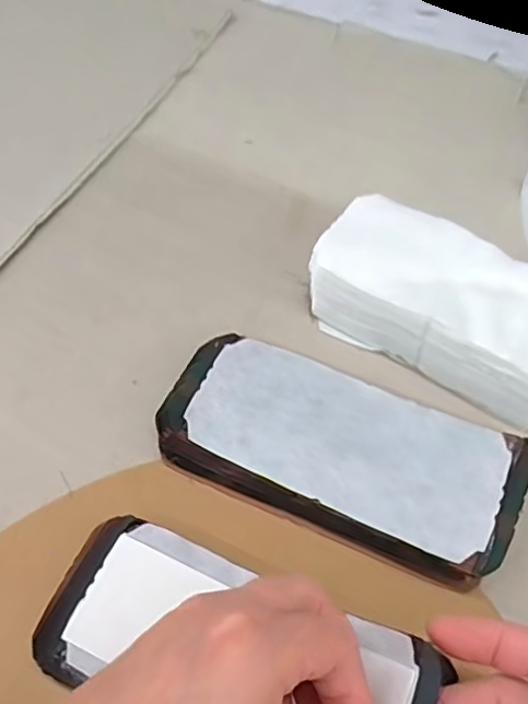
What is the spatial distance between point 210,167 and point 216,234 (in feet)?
0.197

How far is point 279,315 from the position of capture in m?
0.373

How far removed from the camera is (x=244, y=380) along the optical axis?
0.316m

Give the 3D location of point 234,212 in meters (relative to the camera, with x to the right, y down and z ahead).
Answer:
(-0.021, -0.086, 0.415)

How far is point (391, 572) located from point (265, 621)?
127 millimetres

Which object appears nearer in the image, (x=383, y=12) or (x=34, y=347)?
(x=34, y=347)

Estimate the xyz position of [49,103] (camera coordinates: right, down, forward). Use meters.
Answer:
(-0.148, -0.167, 0.444)

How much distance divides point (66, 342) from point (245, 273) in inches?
4.52

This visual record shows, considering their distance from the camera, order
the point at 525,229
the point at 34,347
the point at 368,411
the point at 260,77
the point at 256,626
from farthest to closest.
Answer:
the point at 260,77 → the point at 525,229 → the point at 34,347 → the point at 368,411 → the point at 256,626

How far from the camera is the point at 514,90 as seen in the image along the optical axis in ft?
1.623

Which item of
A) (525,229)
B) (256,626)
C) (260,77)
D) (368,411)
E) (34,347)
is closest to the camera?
(256,626)

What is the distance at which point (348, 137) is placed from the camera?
459 mm

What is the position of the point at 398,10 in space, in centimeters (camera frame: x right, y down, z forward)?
(10.3, -26.4, 54.7)

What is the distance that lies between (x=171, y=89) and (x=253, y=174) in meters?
0.105

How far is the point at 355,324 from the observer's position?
35.6 cm

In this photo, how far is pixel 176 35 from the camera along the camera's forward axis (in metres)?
0.514

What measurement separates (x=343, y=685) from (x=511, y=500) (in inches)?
5.04

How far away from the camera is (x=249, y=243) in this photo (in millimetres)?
401

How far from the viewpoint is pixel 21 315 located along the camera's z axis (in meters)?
0.359

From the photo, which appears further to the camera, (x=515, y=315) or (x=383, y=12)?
(x=383, y=12)

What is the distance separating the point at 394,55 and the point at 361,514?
0.375 m

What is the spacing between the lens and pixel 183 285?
38.4 cm

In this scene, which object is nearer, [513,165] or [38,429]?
[38,429]
